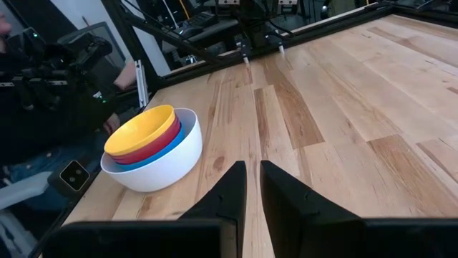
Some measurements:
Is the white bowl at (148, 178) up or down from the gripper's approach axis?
Down

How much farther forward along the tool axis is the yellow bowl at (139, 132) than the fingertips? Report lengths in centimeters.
26.8 centimetres

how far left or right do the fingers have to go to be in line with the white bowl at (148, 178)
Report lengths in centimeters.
Left by 12.2 centimetres

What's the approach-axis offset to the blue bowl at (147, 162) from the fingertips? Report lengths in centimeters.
18.6 centimetres

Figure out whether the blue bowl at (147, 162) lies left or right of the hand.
Left

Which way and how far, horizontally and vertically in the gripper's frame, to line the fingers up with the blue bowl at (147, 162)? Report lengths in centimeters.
Left by 12.8 centimetres / down by 9.8 centimetres

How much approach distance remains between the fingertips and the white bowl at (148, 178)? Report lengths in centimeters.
16.6 centimetres

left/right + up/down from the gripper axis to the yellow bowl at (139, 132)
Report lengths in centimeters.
Left by 16.9 centimetres / down by 8.5 centimetres

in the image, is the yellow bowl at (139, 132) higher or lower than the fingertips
Higher

